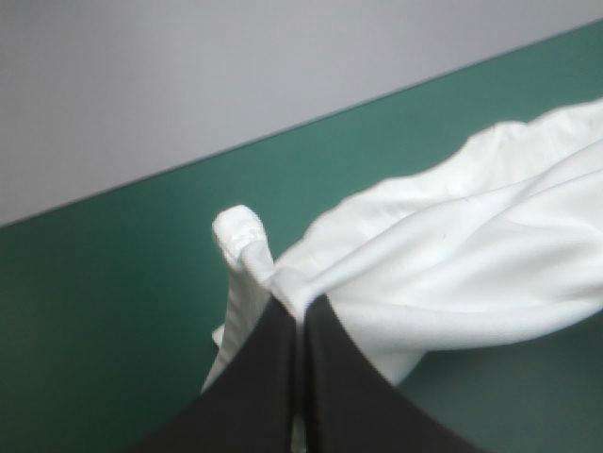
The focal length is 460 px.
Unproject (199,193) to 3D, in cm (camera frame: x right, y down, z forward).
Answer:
(-9.2, -0.9, 43.3)

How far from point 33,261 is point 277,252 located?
0.21 m

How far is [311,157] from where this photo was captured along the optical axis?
456mm

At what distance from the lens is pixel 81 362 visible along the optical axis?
1.160 feet

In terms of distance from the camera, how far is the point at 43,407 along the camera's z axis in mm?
337

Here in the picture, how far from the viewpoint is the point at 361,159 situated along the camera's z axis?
0.45 meters

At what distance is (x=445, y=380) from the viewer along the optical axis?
0.34 metres

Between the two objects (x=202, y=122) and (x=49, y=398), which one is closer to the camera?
(x=49, y=398)

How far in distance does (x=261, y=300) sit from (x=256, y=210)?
0.957ft

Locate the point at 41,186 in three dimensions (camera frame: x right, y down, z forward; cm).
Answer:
(-25.0, -1.7, 46.0)

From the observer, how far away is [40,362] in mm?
354

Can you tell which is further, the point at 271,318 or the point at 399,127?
the point at 399,127

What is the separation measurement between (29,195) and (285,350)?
0.46 metres

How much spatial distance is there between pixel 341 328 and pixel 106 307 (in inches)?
12.94

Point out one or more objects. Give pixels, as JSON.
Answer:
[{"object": "T-shirt", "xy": [452, 274]}]

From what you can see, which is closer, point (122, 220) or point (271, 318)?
point (271, 318)

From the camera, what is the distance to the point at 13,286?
15.19 inches

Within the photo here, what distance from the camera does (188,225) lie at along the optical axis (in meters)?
0.41
